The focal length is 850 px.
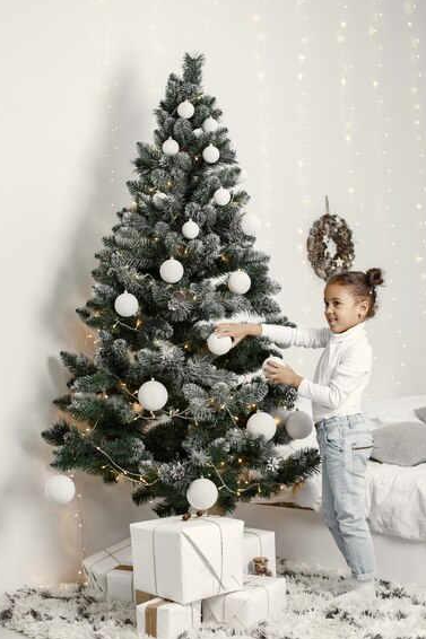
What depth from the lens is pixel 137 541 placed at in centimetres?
258

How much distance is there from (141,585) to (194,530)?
275 millimetres

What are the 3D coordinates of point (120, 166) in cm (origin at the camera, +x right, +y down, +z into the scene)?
(-39, -64, 357)

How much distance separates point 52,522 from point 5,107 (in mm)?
1588

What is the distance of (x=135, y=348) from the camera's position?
9.71 ft

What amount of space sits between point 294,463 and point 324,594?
0.46 m

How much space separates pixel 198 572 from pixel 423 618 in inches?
28.4

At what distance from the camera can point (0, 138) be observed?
3.19 m

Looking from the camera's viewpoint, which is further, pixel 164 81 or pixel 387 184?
pixel 387 184

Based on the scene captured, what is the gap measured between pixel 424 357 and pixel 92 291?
252cm

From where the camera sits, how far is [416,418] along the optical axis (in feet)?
13.6

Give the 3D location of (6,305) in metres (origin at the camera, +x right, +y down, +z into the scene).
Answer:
(-0.77, -0.05, 3.19)

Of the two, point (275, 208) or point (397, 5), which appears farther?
point (397, 5)

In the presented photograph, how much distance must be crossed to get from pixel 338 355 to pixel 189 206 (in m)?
0.73

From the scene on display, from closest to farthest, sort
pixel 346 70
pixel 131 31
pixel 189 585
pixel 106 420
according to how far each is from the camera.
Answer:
pixel 189 585, pixel 106 420, pixel 131 31, pixel 346 70

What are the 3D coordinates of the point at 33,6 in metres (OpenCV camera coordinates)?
(-0.70, -1.22, 3.30)

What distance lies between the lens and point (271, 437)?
287 centimetres

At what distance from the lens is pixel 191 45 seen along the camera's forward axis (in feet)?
12.6

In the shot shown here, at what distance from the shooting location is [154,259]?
2.97 meters

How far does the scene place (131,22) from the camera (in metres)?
3.61

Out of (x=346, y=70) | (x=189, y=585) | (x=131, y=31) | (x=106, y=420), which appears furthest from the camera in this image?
(x=346, y=70)

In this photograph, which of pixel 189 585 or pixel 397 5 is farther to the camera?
pixel 397 5

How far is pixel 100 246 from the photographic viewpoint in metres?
3.50
